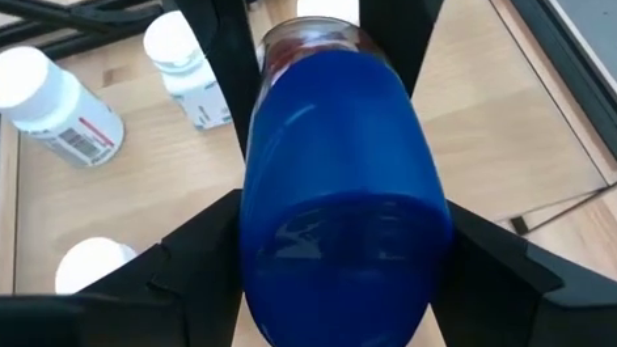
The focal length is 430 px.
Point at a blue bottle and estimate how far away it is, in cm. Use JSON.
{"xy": [345, 221], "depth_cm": 7.3}
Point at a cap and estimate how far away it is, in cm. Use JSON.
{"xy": [170, 43], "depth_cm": 26.1}
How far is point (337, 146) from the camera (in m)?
0.08
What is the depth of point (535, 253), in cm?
6.9
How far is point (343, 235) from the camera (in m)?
0.07
